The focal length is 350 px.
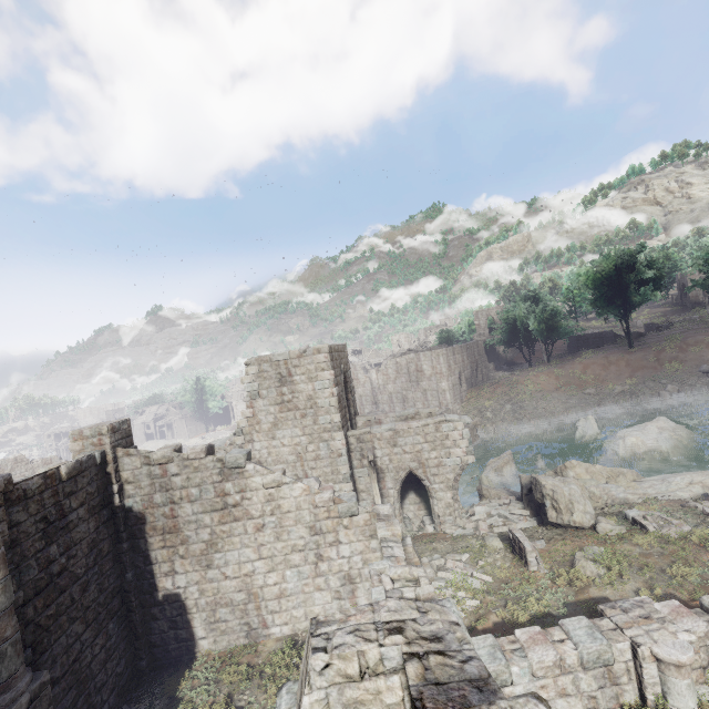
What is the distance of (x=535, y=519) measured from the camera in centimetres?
1595

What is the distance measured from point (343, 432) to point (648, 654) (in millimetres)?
11887

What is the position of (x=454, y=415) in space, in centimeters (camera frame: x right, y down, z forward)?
(495, 304, 1750)

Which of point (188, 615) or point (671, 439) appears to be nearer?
point (188, 615)

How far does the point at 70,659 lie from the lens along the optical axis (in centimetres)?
954

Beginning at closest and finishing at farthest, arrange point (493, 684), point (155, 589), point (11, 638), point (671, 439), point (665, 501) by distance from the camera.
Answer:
point (493, 684)
point (11, 638)
point (155, 589)
point (665, 501)
point (671, 439)

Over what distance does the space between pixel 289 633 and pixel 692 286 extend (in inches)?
2070

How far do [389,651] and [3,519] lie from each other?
987 centimetres

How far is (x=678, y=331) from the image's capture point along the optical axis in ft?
141

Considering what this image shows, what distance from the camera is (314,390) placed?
16984mm

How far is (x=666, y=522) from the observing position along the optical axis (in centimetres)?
1323

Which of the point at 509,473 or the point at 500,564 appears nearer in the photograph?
the point at 500,564

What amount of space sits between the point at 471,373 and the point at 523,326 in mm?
11060

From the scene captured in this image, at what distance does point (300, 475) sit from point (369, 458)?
403 cm

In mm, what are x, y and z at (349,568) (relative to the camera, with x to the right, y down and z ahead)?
(-174, 7497, 12398)

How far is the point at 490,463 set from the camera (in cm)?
2838

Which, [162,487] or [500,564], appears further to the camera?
[500,564]

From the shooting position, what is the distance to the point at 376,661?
10.5 ft

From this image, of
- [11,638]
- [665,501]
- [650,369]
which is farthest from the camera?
[650,369]

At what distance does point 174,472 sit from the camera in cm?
1225

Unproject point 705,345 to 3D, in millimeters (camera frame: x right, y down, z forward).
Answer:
(37152, -998, 37562)

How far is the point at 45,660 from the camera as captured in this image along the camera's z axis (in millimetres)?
8883

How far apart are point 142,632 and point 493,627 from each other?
11484 millimetres
